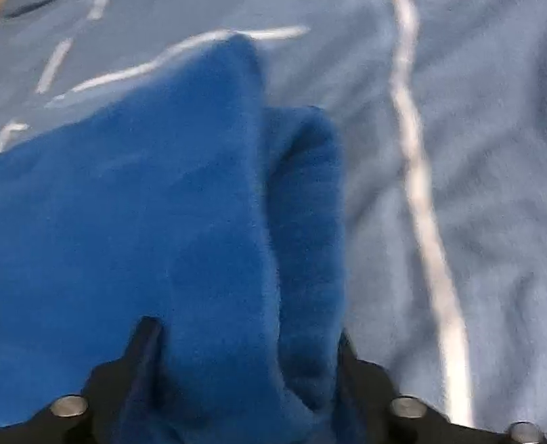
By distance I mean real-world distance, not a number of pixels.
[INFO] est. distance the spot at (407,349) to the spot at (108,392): 0.095 meters.
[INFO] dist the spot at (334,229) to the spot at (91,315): 0.080 meters.
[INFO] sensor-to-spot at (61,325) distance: 0.120 meters.
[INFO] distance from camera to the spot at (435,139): 0.184 meters.
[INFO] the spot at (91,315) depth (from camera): 0.118 meters.
